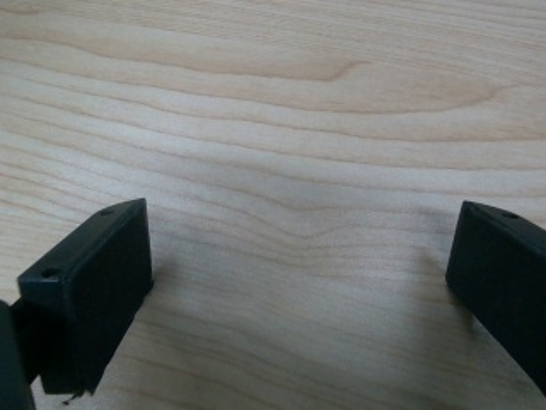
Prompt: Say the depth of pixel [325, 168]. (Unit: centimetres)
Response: ~11.8 cm

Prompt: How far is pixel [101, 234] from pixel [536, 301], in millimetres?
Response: ~80 mm

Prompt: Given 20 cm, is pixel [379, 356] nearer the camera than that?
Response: yes

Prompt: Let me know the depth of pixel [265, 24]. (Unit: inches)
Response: ~5.9 in

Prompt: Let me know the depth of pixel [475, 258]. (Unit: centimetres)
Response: ~8.2 cm

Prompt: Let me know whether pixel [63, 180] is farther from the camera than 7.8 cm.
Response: yes

